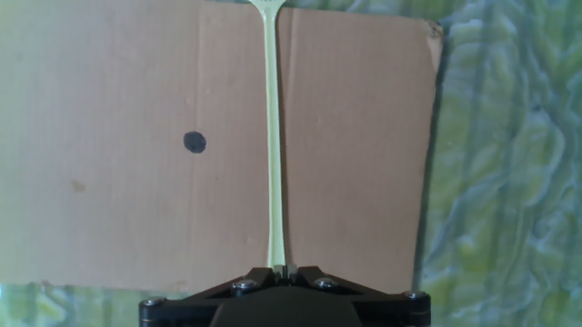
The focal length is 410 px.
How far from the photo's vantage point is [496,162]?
41.9cm

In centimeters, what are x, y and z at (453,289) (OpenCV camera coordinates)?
(17.0, 13.8, 43.9)

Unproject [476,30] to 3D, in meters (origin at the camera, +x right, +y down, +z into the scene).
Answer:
(0.178, -0.126, 0.400)

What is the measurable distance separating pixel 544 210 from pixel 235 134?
327 millimetres

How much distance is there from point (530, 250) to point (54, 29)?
52.3 centimetres

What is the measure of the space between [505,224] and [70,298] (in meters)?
0.459

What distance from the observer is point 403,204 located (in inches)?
16.55

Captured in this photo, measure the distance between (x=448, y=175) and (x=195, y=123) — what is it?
26.0 centimetres

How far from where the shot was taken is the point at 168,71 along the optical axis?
15.50 inches

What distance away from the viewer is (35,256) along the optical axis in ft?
1.377

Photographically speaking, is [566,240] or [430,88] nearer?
[430,88]

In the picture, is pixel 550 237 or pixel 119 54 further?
pixel 550 237

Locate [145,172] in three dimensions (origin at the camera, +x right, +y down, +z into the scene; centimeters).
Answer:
(-14.7, 1.2, 40.9)

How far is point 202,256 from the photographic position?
424 mm

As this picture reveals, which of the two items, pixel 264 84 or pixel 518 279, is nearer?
pixel 264 84

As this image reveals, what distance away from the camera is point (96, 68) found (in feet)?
1.286

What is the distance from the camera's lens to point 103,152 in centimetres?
40.5

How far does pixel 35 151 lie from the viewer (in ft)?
1.322

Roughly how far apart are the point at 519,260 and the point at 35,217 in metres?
0.500

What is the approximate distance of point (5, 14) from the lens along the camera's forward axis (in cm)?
38.3

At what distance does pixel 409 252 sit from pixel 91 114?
347 mm
